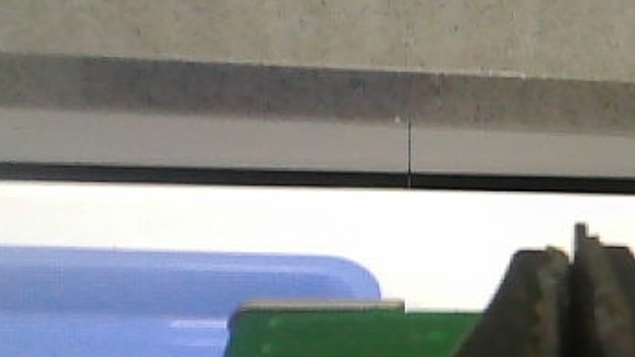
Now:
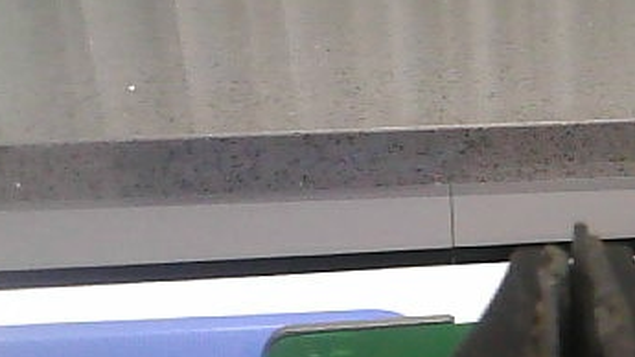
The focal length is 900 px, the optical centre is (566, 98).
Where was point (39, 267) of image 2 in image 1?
[10, 160]
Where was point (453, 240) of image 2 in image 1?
[410, 166]
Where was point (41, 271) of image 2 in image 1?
[12, 163]
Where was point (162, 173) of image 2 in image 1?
[129, 90]
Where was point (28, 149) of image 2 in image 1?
out of view
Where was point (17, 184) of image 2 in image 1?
out of view
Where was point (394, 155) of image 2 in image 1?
[357, 91]
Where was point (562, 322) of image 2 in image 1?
on the gripper
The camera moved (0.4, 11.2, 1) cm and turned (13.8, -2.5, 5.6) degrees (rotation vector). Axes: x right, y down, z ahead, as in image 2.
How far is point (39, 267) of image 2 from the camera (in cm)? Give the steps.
Match in image 1: (10, 160)
Lens distortion: small
With the camera's turn undone = (10, 160) rotated by (-13.8, 2.5, -5.6) degrees = (54, 436)
Parallax in y = 436 - 267 = 169 px
Pixels from centre = 436 - 98 = 338 px
Depth = (focal length * move down - pixels from centre * move ahead) / parallax = (900 * 11.2 - 338 * 1) / 169 = (10080 - 338) / 169 = 9742 / 169 = 57.6 cm
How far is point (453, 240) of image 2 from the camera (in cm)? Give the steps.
Match in image 1: (410, 166)
Lens distortion: small
With the camera's turn undone = (410, 166) rotated by (-13.8, 2.5, -5.6) degrees = (462, 405)
Parallax in y = 405 - 240 = 165 px
Pixels from centre = 405 - 98 = 307 px
Depth = (focal length * move down - pixels from centre * move ahead) / parallax = (900 * 11.2 - 307 * 1) / 165 = (10080 - 307) / 165 = 9773 / 165 = 59.2 cm
